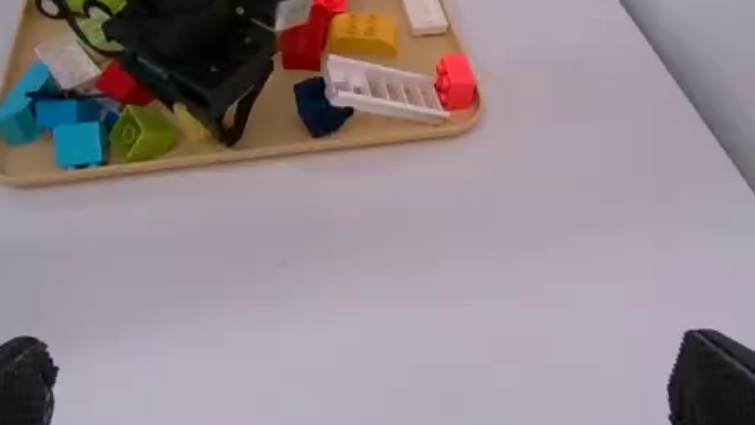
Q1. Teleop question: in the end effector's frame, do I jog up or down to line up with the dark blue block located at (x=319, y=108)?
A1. down

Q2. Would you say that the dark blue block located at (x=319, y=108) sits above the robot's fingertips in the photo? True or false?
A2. true

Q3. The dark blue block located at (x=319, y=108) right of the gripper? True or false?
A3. false

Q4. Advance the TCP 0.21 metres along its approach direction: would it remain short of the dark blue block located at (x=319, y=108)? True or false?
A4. true

